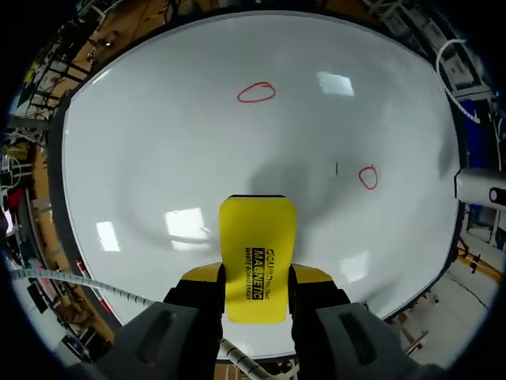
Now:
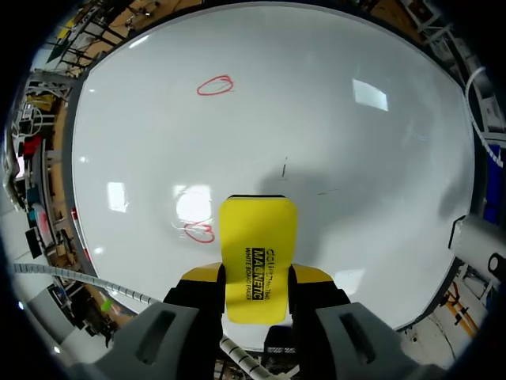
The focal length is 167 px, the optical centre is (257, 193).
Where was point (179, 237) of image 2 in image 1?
hidden
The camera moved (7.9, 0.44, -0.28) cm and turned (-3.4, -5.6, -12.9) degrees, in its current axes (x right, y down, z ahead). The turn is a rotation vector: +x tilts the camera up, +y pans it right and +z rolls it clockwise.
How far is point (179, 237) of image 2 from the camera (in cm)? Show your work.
In image 1: hidden, so can't triangulate
Depth ≈ 18.1 cm
